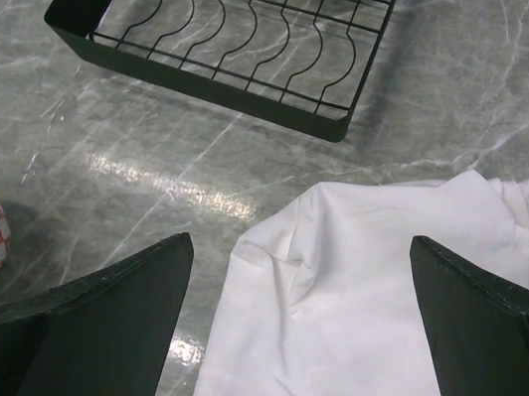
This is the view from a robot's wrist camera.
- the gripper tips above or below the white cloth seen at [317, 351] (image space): above
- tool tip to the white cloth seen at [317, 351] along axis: 3.0 cm
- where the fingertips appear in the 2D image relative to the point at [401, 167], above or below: below
